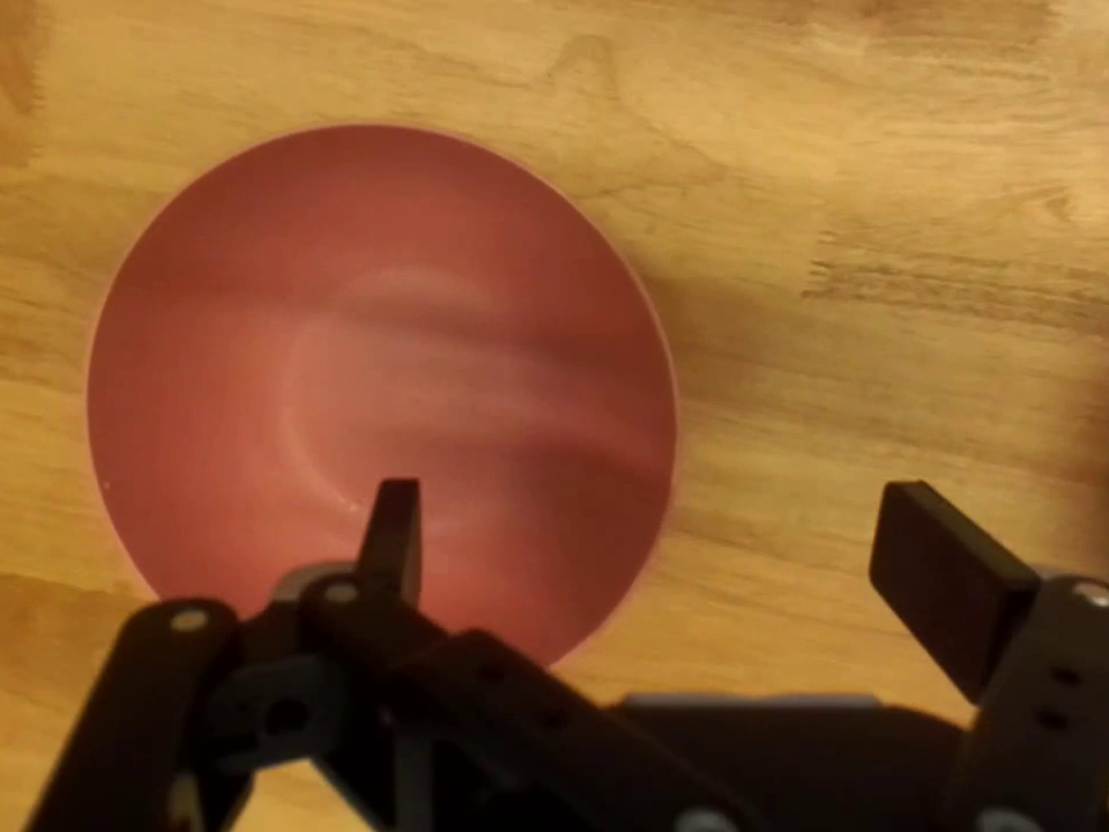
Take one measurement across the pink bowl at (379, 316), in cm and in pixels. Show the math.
True span ≈ 17.5 cm
Edges: (96, 333), (676, 428)
Apparent span = √((676 - 96)² + (428 - 333)²) = 588 px
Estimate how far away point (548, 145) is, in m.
0.28
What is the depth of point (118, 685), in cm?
9.5
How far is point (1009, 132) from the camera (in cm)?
26.7
